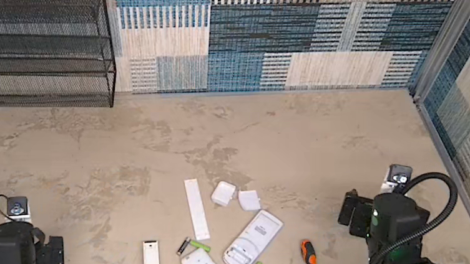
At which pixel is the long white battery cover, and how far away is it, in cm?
(193, 191), 105.2 cm
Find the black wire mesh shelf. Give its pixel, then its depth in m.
(10, 35), 1.122 m
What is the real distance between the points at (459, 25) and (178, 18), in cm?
65.9
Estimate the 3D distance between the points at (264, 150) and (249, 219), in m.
0.207
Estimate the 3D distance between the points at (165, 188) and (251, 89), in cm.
40.3
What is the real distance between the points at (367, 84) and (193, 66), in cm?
48.0
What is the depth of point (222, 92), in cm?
128.0
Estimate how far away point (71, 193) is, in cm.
104.8
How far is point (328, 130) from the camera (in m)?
1.180
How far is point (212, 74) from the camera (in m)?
1.242
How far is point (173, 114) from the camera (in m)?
1.206
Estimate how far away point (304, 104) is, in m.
1.237
